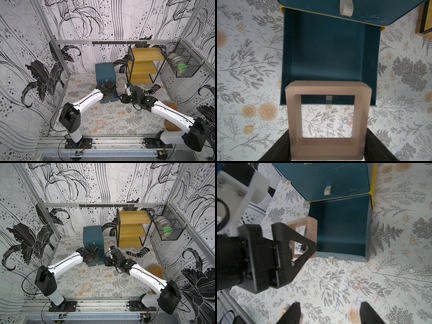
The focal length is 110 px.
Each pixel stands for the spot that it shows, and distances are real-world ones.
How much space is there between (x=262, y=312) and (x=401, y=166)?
25.14 inches

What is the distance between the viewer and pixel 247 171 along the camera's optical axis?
0.494 feet

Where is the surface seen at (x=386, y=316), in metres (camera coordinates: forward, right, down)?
(0.221, 0.135, 0.148)

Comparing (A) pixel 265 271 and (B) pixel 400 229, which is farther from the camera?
(B) pixel 400 229

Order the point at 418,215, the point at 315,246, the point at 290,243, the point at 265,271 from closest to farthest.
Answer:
the point at 265,271
the point at 290,243
the point at 315,246
the point at 418,215

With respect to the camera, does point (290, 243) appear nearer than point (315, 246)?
Yes

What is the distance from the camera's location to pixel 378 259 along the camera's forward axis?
10.37 inches

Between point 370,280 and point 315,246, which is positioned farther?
point 370,280

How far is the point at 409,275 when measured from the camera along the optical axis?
22.3 cm

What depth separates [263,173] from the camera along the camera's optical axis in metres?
0.620

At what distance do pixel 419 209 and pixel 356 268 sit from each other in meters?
0.204

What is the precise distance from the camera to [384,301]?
0.231 metres

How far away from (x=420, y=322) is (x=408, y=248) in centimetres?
14.1

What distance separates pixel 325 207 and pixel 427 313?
381 millimetres

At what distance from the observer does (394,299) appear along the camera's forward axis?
223mm

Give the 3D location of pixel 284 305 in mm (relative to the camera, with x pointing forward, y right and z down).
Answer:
(357, -130, 191)

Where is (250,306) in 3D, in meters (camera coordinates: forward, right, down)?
(0.434, -0.293, 0.232)

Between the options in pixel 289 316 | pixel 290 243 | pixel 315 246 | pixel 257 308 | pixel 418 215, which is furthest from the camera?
pixel 257 308

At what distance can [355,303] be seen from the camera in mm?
258

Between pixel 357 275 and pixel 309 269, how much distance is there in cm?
15.9

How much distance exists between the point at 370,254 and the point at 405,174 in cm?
23.4

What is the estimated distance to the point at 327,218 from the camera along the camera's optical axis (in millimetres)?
381

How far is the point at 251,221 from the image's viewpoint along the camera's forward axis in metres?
0.623
